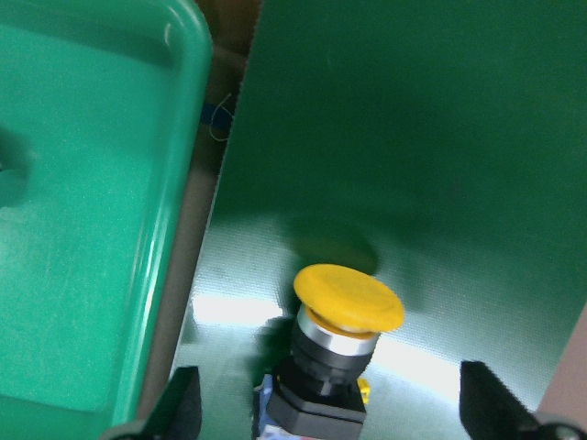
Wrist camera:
Looking through the wrist camera, the vertical separation between the gripper's forward line and the yellow button seen at (341, 293) is 3.6cm up.
The left/right gap between the gripper fingers and the yellow button seen at (341, 293) measures 0.4cm to the right.
The depth of the yellow button seen at (341, 293) is 14.3cm.
